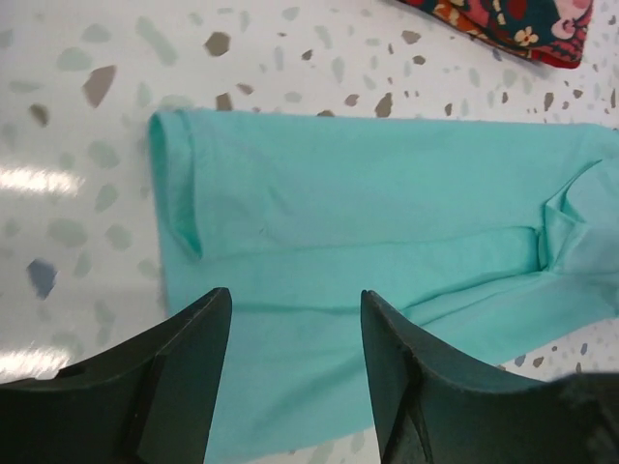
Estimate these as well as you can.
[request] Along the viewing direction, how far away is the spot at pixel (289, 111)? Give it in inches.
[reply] 10.9in
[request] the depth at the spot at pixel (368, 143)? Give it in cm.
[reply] 30.7cm
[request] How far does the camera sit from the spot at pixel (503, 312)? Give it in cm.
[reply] 37.4cm
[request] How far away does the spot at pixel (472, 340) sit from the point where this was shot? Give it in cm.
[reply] 35.9cm
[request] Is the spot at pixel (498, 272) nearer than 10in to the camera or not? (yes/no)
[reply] no
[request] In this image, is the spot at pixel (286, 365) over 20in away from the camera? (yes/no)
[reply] no
